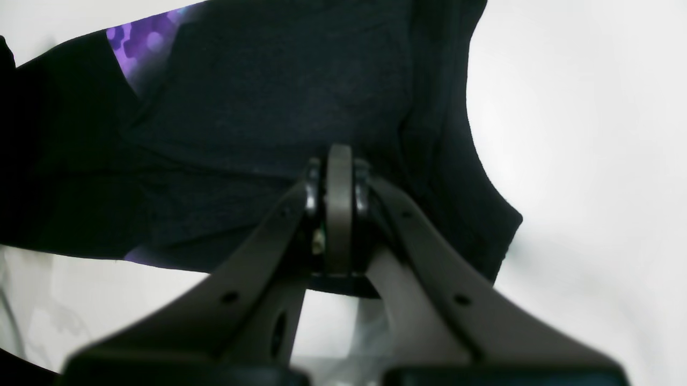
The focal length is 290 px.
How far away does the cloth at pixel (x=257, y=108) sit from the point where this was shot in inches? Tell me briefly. The depth of the cloth at pixel (x=257, y=108) is 8.0 inches.
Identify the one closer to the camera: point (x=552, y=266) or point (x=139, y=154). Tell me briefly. Point (x=552, y=266) and point (x=139, y=154) differ in depth, and the closer of them is point (x=552, y=266).
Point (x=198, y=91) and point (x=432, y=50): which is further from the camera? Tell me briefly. Of point (x=198, y=91) and point (x=432, y=50), the more distant from the viewpoint is point (x=198, y=91).
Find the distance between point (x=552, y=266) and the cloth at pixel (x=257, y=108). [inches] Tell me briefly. The vector from point (x=552, y=266) to the cloth at pixel (x=257, y=108) has a length of 8.2 inches.
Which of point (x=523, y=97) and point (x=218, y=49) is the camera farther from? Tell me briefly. Of point (x=523, y=97) and point (x=218, y=49), the one farther from the camera is point (x=218, y=49).
